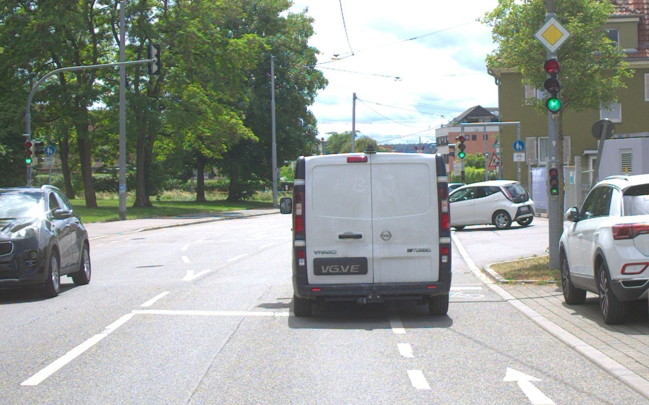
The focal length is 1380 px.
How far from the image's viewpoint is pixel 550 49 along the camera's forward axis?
73.9ft

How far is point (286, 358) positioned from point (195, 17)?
6143 cm

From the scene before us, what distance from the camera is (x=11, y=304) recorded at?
19.0m

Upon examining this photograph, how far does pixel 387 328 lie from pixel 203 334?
2051mm

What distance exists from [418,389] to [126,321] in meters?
5.75

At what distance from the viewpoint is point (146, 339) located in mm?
13843

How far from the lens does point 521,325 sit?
15431 mm

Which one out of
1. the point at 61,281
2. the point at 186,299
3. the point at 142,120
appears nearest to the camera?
the point at 186,299

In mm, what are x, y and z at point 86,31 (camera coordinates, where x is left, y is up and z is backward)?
(12918, 9222, -75030)

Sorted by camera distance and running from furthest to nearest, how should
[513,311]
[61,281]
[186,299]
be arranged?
[61,281]
[186,299]
[513,311]

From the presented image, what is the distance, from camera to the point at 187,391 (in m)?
10.5

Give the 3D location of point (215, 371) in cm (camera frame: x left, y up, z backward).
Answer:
(90, -139, -1149)

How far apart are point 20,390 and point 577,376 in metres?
4.43

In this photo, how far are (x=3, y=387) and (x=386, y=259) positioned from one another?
19.3ft

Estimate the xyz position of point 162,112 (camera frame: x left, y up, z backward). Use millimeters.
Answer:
(8630, 4773, -73571)

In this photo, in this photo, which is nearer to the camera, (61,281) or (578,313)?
(578,313)

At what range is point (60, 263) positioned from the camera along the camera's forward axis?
19.9 meters

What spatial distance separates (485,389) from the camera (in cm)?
1056

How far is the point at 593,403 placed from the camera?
977cm

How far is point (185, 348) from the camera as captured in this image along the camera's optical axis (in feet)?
43.3

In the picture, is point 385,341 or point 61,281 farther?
point 61,281

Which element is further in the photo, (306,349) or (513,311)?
(513,311)

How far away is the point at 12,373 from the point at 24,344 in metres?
2.06
